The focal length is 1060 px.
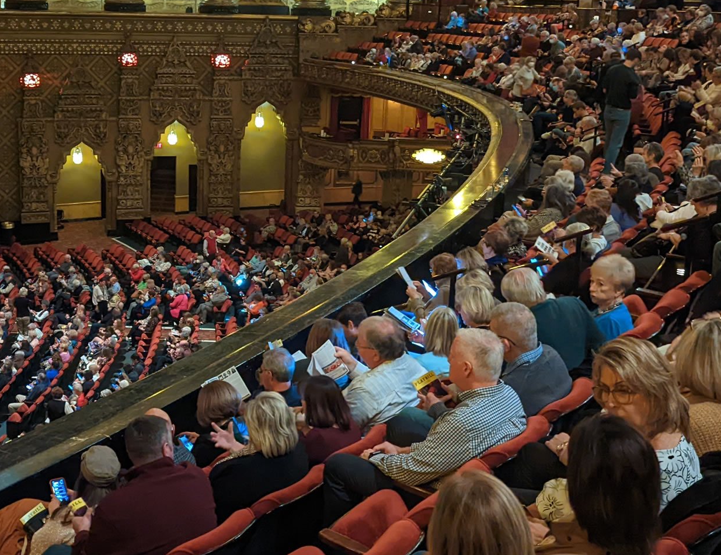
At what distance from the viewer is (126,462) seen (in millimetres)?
4843

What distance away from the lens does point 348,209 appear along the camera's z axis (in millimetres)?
23227

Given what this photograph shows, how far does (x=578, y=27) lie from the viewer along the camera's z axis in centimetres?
1869

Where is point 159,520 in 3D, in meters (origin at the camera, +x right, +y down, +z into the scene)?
(-0.72, 0.87, 3.78)

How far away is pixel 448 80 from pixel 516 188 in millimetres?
9052

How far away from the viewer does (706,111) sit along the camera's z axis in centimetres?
1104

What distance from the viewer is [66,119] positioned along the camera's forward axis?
22643 mm

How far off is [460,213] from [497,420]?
3.92 m

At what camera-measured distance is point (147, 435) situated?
384 cm

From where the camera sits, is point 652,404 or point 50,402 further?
point 50,402

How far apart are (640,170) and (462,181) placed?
198 centimetres

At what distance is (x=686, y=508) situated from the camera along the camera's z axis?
321 centimetres

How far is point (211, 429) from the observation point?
15.0ft

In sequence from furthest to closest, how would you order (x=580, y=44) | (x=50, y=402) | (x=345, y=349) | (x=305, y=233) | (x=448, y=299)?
(x=305, y=233) > (x=580, y=44) > (x=50, y=402) > (x=448, y=299) > (x=345, y=349)

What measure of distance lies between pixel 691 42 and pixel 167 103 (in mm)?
13213

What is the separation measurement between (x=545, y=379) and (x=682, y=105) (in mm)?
7397

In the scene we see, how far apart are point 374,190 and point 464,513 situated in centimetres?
2298

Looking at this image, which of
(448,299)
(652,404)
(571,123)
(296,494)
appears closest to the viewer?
(652,404)

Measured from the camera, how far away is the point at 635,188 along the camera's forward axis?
801cm

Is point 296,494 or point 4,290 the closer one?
point 296,494

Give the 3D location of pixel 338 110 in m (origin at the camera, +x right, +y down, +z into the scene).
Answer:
(-0.54, -4.15, 26.08)

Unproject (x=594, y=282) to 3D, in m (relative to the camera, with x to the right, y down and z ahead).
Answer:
(1.16, 0.02, 5.46)

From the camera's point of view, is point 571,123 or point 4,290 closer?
point 571,123
